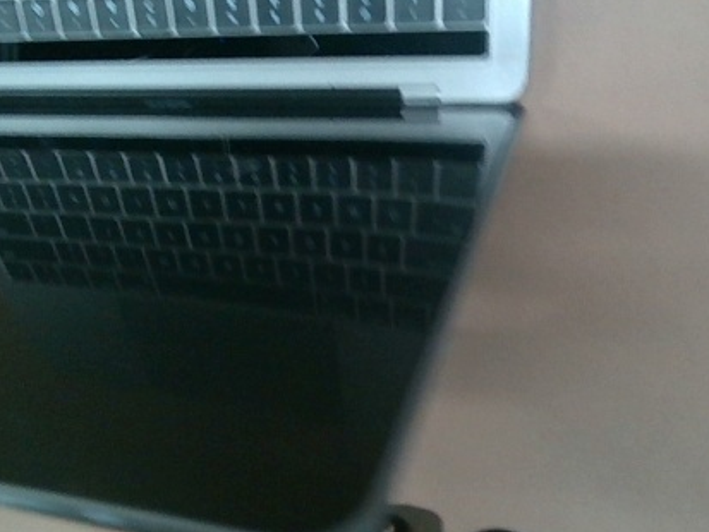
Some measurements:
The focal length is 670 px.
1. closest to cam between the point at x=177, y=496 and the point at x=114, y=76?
the point at x=177, y=496
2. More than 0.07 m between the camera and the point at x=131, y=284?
yes
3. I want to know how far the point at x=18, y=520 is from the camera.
~0.444 m
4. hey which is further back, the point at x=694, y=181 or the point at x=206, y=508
the point at x=694, y=181
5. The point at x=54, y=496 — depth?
~0.102 m
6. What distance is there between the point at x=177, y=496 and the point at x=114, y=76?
~0.239 m
